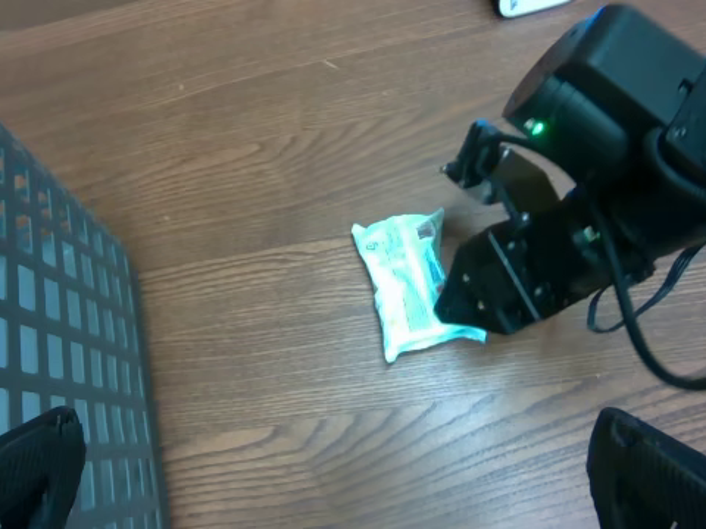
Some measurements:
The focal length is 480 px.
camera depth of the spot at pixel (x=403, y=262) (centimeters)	41.0
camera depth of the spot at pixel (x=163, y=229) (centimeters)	47.5
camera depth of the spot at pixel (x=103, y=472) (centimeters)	8.4
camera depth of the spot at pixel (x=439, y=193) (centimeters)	45.7
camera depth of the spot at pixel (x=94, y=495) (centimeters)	8.2
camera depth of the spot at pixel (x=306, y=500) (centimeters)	38.0
